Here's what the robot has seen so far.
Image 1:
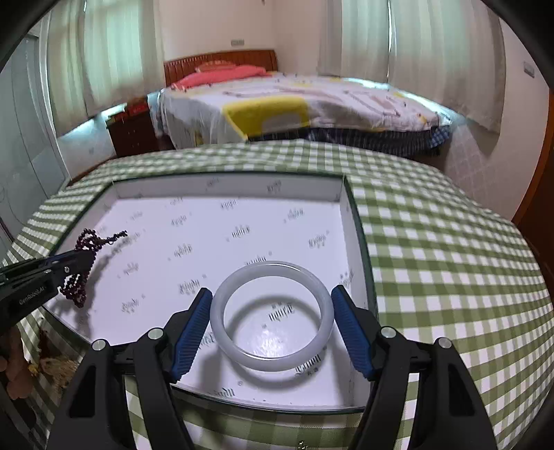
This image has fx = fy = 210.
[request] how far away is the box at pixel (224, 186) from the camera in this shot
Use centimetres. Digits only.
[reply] 23.9
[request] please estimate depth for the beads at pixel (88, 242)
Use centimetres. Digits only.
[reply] 16.1
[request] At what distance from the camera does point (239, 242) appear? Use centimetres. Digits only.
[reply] 19.5
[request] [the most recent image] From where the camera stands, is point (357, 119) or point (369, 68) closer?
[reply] point (357, 119)
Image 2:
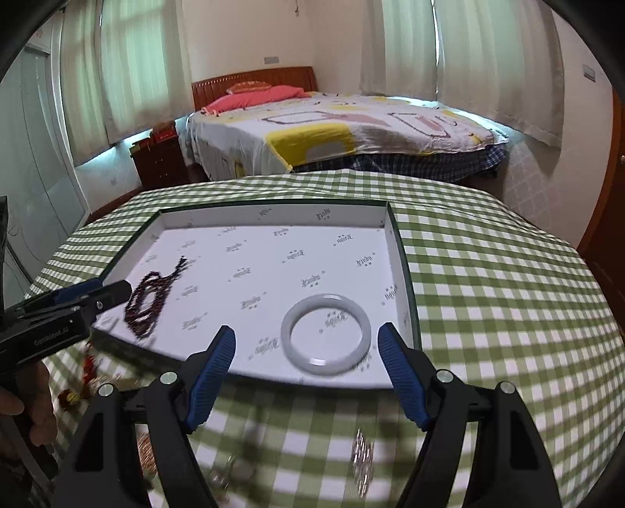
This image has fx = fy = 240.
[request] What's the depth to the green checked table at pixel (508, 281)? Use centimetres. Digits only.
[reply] 19.8
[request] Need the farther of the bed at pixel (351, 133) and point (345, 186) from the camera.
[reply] bed at pixel (351, 133)
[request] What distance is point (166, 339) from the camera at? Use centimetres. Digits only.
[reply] 18.5
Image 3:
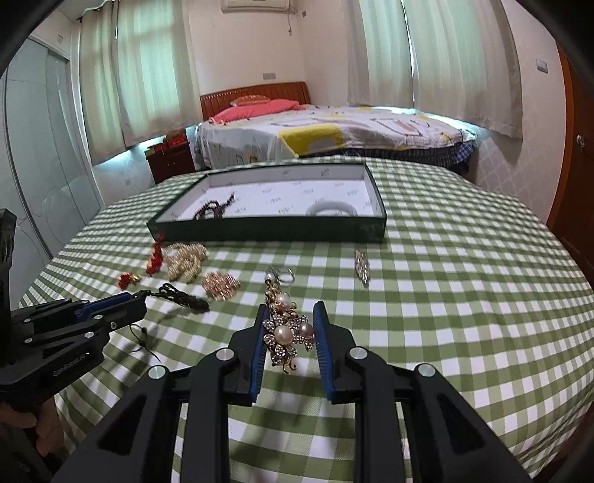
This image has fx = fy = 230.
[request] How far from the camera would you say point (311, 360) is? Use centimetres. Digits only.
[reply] 15.0
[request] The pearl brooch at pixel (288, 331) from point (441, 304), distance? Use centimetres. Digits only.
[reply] 14.9
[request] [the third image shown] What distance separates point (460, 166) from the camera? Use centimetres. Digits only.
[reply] 115.6
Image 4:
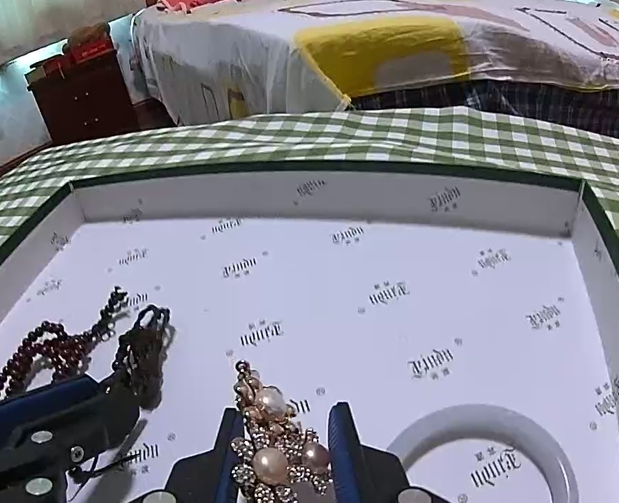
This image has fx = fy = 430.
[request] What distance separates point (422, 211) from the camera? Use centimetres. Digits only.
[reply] 22.4
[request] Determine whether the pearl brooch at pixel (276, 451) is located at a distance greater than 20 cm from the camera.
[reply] No
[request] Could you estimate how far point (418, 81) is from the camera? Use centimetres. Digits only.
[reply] 46.8
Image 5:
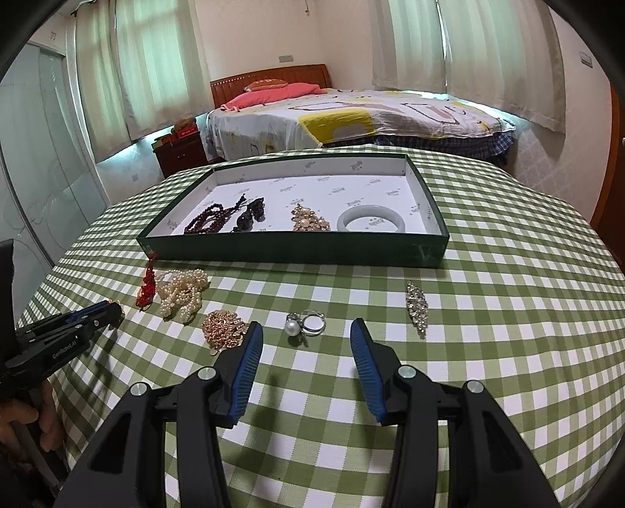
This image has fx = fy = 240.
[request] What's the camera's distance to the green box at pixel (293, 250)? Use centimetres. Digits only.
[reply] 20.2
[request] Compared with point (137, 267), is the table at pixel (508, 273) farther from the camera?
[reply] No
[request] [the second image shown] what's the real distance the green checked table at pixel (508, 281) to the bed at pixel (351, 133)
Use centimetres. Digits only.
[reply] 47.9
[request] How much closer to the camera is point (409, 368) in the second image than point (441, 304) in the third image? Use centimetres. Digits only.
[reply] 9.3
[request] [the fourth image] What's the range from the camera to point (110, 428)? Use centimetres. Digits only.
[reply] 12.6
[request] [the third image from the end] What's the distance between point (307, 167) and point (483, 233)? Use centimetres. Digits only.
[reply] 32.5
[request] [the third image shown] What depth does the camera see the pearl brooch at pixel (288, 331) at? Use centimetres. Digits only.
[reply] 10.5
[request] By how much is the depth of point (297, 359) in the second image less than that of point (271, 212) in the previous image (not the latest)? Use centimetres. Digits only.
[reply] 8.6
